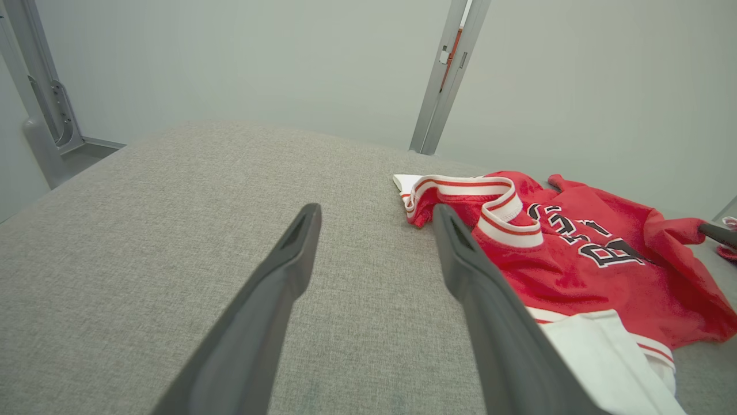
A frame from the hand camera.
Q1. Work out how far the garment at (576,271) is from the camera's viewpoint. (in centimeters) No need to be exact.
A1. From the viewpoint of this photo, the garment at (576,271) is 24 cm away.

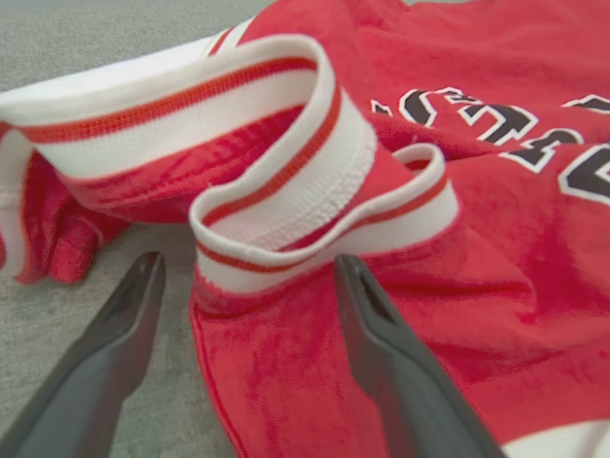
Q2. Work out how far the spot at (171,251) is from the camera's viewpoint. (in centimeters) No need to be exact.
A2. From the viewpoint of this photo, the spot at (171,251) is 13 cm away.

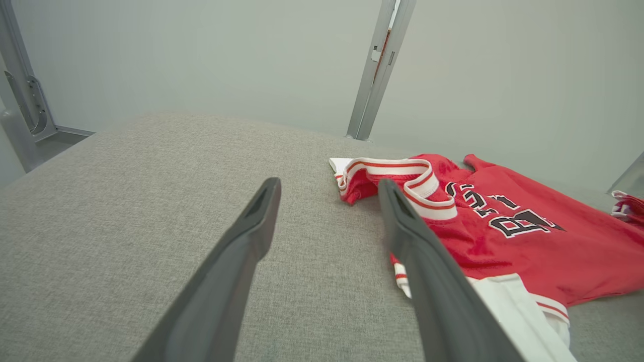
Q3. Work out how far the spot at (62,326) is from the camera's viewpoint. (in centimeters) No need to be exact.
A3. From the viewpoint of this photo, the spot at (62,326) is 14 cm away.

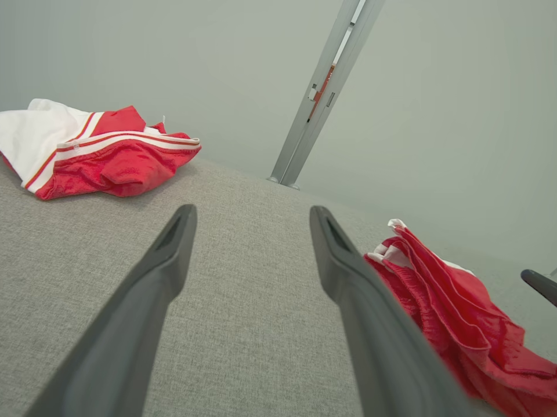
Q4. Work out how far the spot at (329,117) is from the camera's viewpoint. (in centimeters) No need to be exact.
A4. From the viewpoint of this photo, the spot at (329,117) is 72 cm away.

